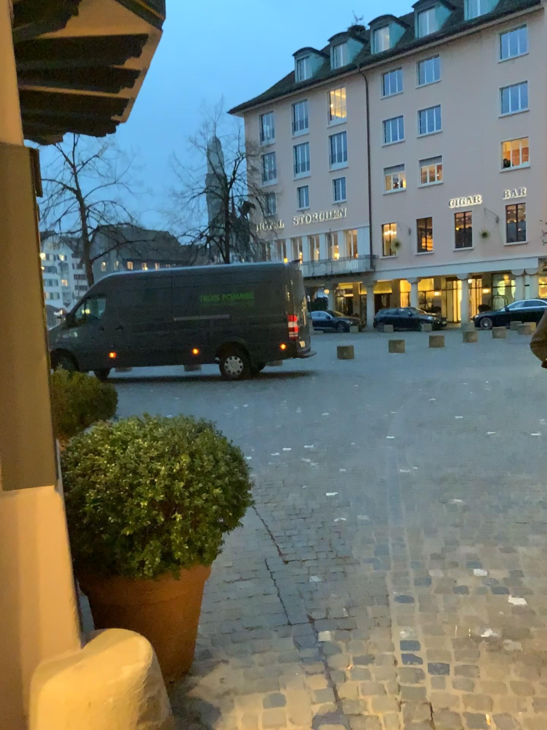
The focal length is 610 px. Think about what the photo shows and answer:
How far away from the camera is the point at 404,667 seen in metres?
2.37

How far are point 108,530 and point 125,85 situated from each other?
3.07 meters

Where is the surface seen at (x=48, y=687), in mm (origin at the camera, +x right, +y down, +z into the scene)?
(-622, 917, 1682)

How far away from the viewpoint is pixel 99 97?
166 inches

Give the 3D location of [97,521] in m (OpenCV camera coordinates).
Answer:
(-0.61, 0.57, 2.11)

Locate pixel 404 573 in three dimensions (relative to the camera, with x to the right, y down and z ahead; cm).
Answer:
(71, 116, 324)

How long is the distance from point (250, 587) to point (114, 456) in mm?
1380

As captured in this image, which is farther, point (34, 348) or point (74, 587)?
point (74, 587)

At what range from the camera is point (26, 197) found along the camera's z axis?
175 cm

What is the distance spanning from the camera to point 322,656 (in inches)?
97.7

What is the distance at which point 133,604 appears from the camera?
224 centimetres

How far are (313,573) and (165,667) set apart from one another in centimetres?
118

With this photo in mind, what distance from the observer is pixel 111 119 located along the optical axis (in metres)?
4.47

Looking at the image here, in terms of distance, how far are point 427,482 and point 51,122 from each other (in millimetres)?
3954

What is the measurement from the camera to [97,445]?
7.41 feet

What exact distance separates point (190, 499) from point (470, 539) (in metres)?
2.16

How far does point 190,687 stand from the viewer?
7.48 ft

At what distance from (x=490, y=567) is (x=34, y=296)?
2700 millimetres

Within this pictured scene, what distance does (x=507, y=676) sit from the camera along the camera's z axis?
89.3 inches
